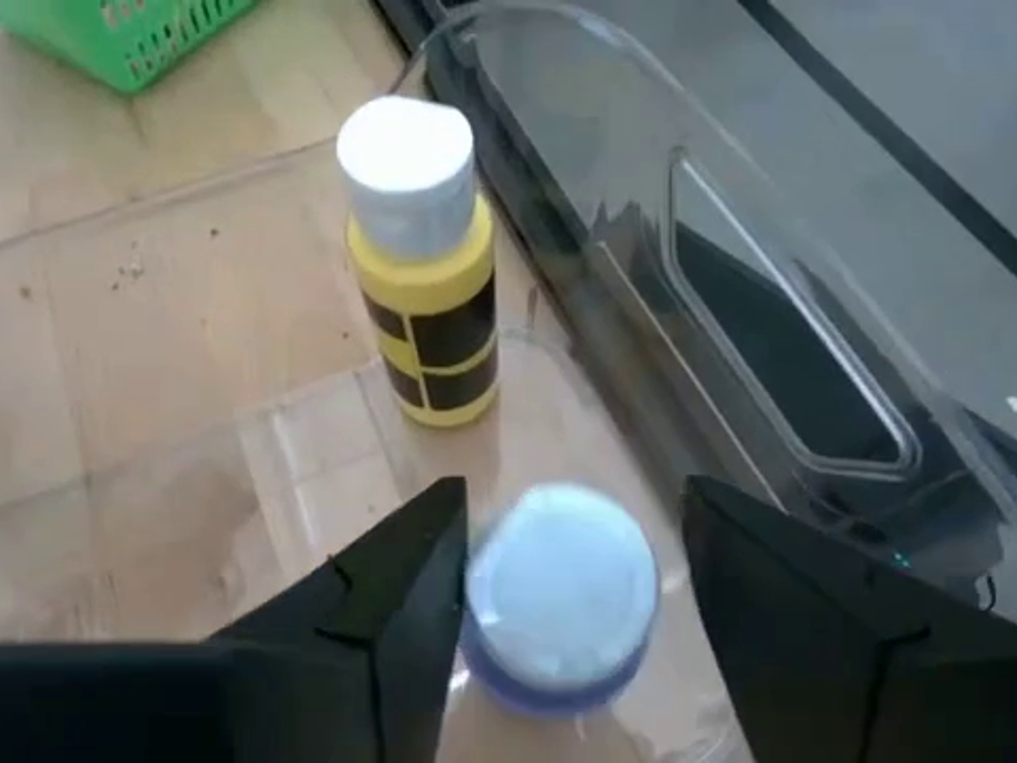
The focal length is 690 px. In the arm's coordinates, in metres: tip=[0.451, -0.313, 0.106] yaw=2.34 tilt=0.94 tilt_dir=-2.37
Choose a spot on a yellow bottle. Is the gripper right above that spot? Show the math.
Yellow bottle: pixel (422, 263)
Where the gripper would land: (548, 635)
Error right in the image ~ -0.029 m
Error up in the image ~ 0.058 m
Image right, in the arm's axes = (cos(yaw), sin(yaw)) = (cos(2.34), sin(2.34)) = (-0.696, 0.718)
Image up, in the arm's axes = (-sin(yaw), cos(yaw)) = (-0.718, -0.696)
Move = error right * image right + error up * image up = -0.029 * (-0.696, 0.718) + 0.058 * (-0.718, -0.696) = (-0.021, -0.061) m
New position = tip + move = (0.451, -0.313) + (-0.021, -0.061) = (0.430, -0.374) m
Distance to move = sqrt((-0.021)**2 + (-0.061)**2) = 0.065 m
Lined up (within 0.02 m)? 0.065 >= 0.02, so no
